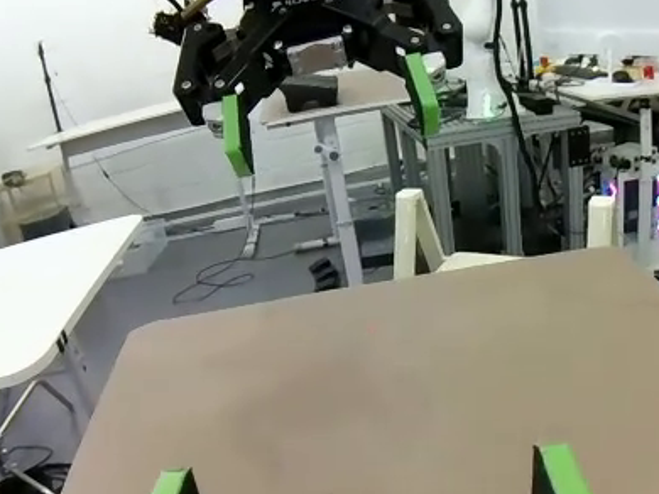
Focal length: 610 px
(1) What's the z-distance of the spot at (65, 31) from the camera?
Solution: about 3.48 metres
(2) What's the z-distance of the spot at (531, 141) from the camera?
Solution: about 2.44 metres
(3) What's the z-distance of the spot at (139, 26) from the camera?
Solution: about 3.49 metres
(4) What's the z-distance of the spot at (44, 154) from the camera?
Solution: about 3.79 metres
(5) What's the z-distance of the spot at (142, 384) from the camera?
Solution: about 0.59 metres
